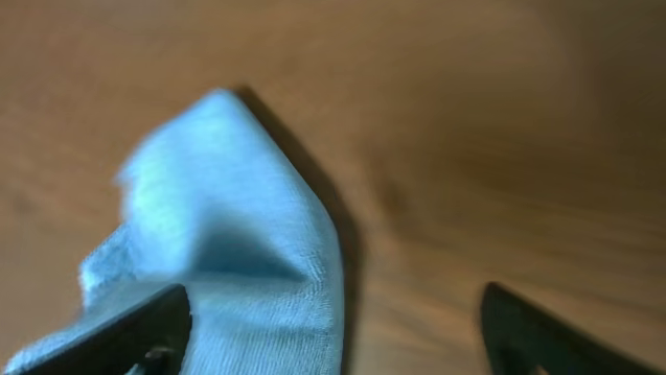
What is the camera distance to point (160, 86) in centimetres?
21.7

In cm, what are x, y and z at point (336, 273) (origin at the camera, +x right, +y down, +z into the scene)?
(0.2, 4.6, 18.1)

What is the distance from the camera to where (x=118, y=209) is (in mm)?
213

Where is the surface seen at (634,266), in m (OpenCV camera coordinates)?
(0.143, 0.038, 0.161)

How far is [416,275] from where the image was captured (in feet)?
0.585

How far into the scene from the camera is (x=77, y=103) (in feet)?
0.745

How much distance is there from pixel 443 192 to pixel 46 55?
0.284 m

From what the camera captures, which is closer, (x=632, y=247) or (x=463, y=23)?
(x=632, y=247)

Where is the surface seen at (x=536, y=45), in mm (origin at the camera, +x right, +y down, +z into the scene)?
(108, -75, 179)

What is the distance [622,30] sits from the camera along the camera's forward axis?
6.77 inches

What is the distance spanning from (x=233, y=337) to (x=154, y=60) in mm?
181

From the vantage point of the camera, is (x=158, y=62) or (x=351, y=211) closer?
(x=351, y=211)

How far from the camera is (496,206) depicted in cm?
17.5

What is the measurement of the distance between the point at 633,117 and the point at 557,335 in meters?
0.161

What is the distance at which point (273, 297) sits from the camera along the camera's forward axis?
17.9 cm

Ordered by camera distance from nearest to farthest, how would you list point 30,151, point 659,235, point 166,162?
1. point 659,235
2. point 166,162
3. point 30,151

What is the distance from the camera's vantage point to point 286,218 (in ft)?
0.596

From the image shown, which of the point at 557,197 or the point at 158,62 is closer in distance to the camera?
the point at 557,197

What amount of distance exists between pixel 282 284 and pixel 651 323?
0.579 feet

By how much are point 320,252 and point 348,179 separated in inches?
1.70

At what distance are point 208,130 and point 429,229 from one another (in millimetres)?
139

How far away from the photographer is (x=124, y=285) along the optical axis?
20.3 centimetres

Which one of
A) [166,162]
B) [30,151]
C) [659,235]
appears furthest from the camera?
[30,151]
